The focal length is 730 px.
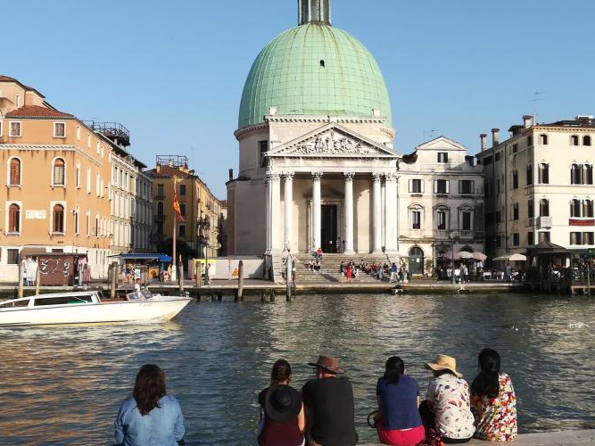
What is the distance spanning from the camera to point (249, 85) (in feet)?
210

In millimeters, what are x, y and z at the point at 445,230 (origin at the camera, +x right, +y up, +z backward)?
(12326, -630, -61054)

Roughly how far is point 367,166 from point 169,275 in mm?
16216

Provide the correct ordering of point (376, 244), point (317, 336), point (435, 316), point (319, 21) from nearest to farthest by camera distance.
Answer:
point (317, 336) → point (435, 316) → point (376, 244) → point (319, 21)

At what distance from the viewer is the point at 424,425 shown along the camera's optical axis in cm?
875

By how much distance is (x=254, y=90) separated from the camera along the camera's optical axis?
62.6 meters

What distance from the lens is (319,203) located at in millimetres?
53878

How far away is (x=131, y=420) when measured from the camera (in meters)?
7.38

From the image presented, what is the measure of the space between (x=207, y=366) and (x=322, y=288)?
1007 inches

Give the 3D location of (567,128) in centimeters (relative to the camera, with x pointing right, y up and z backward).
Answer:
(2052, 714, -5569)

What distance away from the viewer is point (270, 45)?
63.6m

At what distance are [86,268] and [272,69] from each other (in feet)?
83.7

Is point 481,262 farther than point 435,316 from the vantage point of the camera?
Yes

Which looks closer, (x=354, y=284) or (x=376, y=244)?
(x=354, y=284)

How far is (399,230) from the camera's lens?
60484 millimetres

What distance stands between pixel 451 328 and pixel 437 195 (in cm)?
3616

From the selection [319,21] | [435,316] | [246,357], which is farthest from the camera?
[319,21]

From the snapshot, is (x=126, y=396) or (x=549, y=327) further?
(x=549, y=327)

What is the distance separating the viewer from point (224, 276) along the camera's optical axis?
52.2 metres

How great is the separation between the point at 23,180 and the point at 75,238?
4952 mm

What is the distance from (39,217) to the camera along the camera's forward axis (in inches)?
1868

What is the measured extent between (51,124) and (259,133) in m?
19.1

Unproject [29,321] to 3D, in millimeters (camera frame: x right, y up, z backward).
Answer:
(-9626, -3545, -26358)
